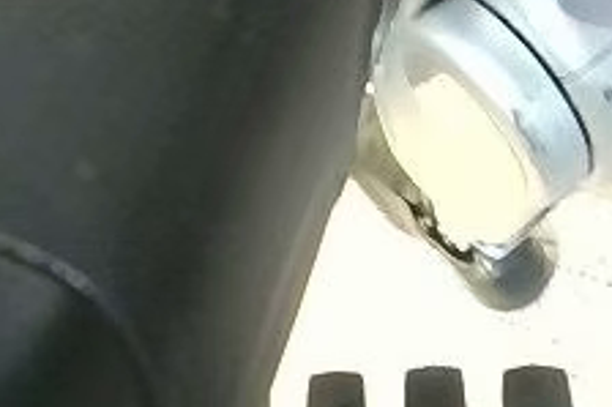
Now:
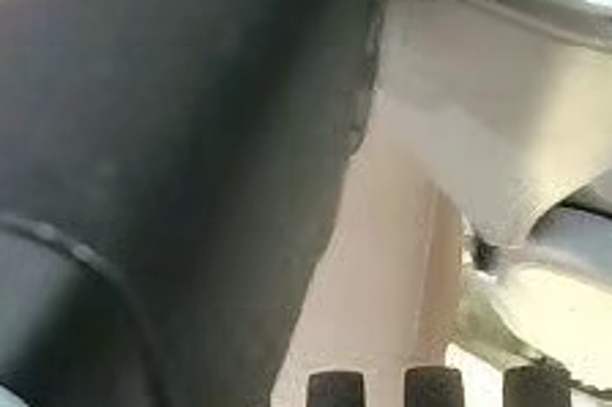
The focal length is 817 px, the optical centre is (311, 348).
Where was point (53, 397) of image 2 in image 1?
on the gripper
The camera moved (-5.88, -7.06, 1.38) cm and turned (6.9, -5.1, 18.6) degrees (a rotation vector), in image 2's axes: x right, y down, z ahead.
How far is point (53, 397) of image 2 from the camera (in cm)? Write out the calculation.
Match in image 1: it moves with the camera, so can't triangulate
Depth: about 5.2 cm
